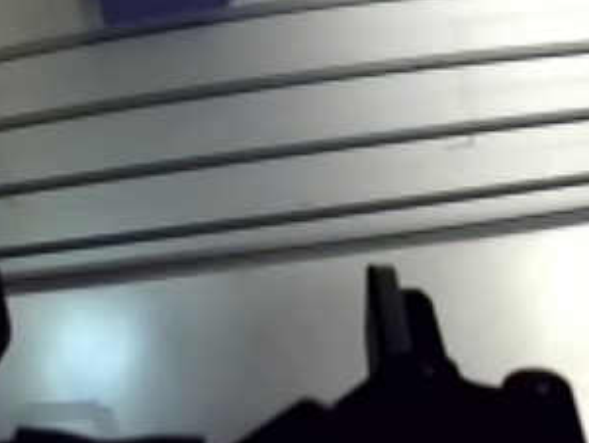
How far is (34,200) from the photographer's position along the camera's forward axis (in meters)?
0.538

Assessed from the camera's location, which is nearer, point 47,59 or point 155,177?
point 47,59

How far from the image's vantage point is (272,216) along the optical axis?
21.49 inches

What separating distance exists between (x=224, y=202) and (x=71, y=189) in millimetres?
114

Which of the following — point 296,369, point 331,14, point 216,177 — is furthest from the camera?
point 296,369

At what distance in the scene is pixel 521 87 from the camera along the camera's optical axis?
0.507 meters

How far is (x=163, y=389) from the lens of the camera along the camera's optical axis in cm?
58.8

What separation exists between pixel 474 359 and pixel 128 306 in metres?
0.274

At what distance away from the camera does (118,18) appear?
41.8 cm

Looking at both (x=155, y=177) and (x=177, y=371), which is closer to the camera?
(x=155, y=177)

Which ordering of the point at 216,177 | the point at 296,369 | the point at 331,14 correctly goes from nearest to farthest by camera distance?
1. the point at 331,14
2. the point at 216,177
3. the point at 296,369

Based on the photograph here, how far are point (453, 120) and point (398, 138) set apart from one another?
41mm

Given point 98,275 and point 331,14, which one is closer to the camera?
point 331,14

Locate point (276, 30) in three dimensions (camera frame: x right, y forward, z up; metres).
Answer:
(-0.012, 0.492, 0.127)

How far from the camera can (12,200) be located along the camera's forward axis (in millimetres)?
538

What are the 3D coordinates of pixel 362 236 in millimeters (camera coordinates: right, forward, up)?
(50, 552, -11)

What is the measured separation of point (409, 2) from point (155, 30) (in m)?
0.173

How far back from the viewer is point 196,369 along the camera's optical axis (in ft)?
1.907

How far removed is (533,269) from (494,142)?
0.346 ft

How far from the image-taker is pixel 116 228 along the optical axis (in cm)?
54.6

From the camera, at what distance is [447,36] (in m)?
0.493

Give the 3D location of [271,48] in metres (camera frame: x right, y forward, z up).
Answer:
(-0.016, 0.496, 0.116)

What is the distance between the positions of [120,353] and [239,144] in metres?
0.193
